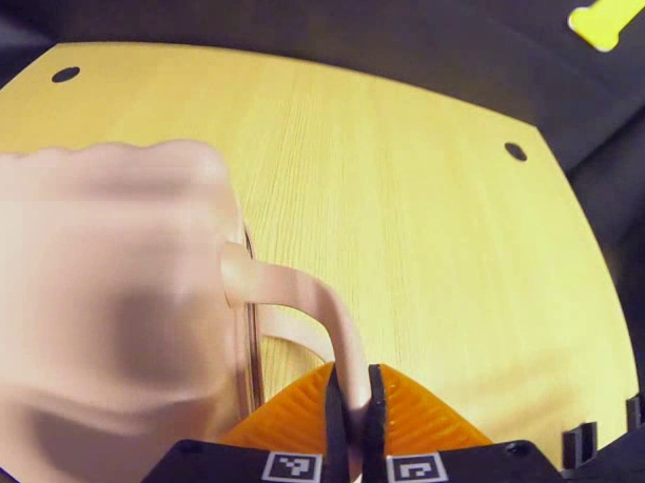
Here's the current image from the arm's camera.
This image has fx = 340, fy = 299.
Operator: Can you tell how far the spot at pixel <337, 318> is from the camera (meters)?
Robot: 0.14
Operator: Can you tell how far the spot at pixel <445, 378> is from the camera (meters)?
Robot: 0.31
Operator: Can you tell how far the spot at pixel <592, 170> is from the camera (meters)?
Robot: 0.63
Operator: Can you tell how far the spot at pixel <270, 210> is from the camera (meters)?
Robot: 0.38
